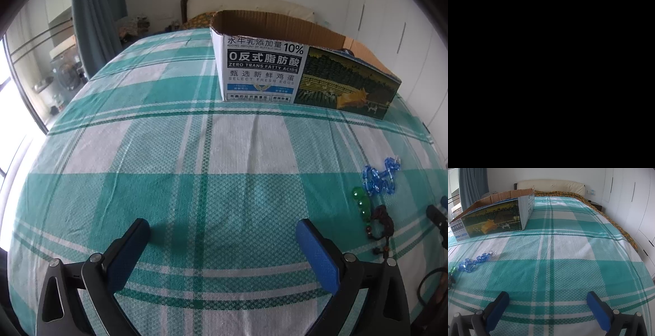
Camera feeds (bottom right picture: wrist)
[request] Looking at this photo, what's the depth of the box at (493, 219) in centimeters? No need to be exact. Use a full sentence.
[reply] The depth of the box at (493, 219) is 19 cm.
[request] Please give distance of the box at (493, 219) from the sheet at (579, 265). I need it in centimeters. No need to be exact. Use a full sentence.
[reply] The straight-line distance between the box at (493, 219) and the sheet at (579, 265) is 22 cm.
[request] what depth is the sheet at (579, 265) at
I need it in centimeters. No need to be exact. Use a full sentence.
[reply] In this image, the depth of the sheet at (579, 265) is roughly 14 cm.
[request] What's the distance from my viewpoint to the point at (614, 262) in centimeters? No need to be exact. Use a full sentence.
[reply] The distance from the camera to the point at (614, 262) comes out to 15 cm.
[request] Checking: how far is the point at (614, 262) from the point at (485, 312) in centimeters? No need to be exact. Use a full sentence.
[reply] A straight line from the point at (614, 262) to the point at (485, 312) would be 21 cm long.
